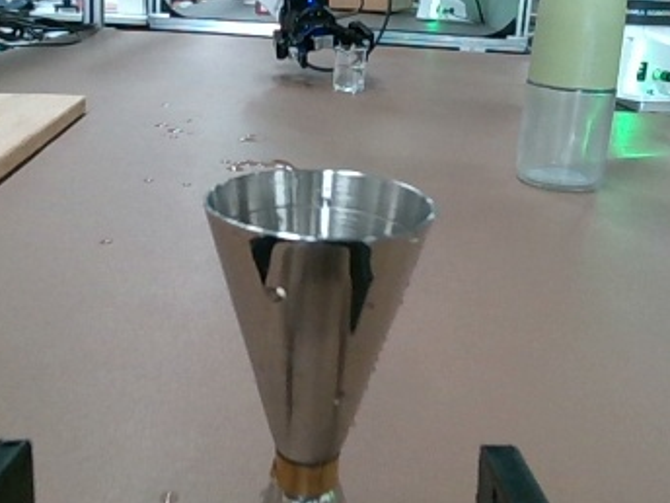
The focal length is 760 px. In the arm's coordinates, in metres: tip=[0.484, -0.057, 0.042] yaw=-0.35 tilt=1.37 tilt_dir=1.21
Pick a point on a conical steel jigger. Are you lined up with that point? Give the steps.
Conical steel jigger: pixel (320, 246)
Going straight down, the gripper lands at: (259, 457)
Gap right in the image ≈ 0.011 m
Gap up in the image ≈ -0.017 m (as if seen from straight overhead; perspective puts the point's pixel above the landing spot)
Image right, in the arm's axes = (cos(yaw), sin(yaw)) = (cos(-0.35), sin(-0.35)) = (0.939, -0.343)
Image up, in the arm's axes = (-sin(yaw), cos(yaw)) = (0.343, 0.939)
Move = gap right · image right + gap up · image up = 0.011 · (0.939, -0.343) + (-0.017) · (0.343, 0.939) = (0.004, -0.020) m
Goal = tip + move = (0.484, -0.057) + (0.004, -0.020) = (0.488, -0.077) m
Length of the move = √(0.004² + (-0.020)²) = 0.02040 m
Lined up (within 0.02 m)? 0.02040 ≥ 0.02, so no
